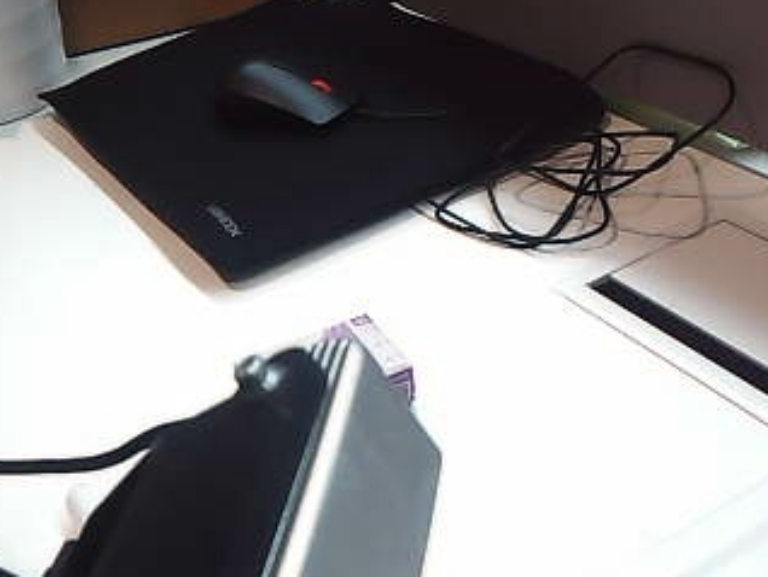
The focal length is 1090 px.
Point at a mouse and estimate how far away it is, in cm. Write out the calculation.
Position in the image: (266, 88)
Edges: (224, 82), (355, 102)
Apparent size = sqrt((355 - 224)**2 + (102 - 82)**2) = 133 px
Actual size ~ 9.4 cm
Distance = focal length * actual size / apparent size = 1090 * 9.4 / 133 = 77.0 cm
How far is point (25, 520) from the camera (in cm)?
52.5
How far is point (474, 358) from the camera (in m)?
0.56
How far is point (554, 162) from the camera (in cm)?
68.5
